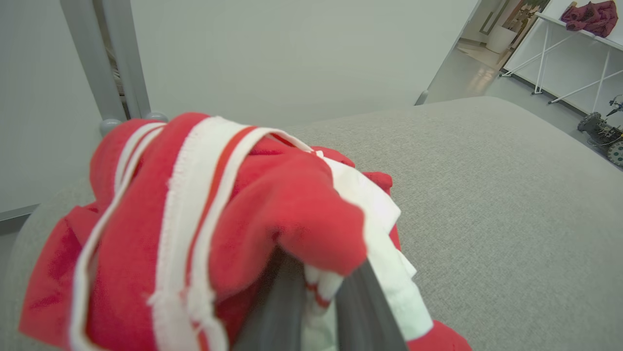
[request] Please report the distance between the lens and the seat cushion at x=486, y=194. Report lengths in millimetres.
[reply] 283 mm
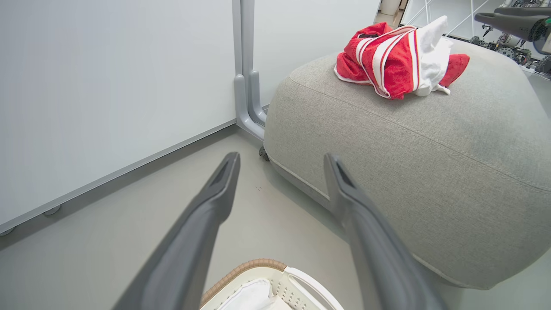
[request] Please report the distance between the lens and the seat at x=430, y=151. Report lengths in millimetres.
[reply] 317 mm
